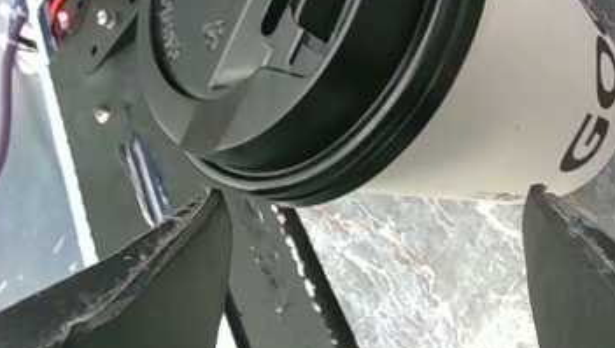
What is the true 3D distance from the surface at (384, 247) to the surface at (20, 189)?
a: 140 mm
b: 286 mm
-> b
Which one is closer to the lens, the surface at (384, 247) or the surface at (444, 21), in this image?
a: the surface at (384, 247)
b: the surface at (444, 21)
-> b
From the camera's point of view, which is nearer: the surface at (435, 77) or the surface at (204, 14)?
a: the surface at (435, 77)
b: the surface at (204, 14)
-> a
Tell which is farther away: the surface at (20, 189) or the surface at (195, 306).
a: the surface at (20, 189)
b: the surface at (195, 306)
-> a
